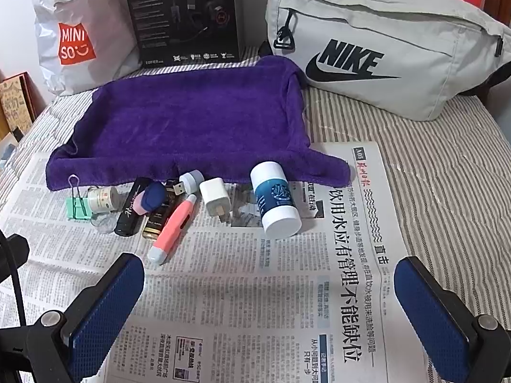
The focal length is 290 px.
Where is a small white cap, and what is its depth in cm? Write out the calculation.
Pixel: (281, 223)
Edge pixels: (263, 228), (299, 216)
Apparent span = √((299 − 263)² + (228 − 216)²) = 38 px
Real span ≈ 3.5 cm
Distance from the camera = focal length × real span / apparent span = 290 × 3.5 / 38 = 26.7 cm
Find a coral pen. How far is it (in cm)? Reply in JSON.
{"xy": [158, 253], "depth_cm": 26.0}
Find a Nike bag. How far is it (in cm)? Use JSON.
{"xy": [387, 39], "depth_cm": 35.5}
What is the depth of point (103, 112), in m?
0.425
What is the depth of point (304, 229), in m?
0.291
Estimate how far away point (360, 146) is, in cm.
35.6
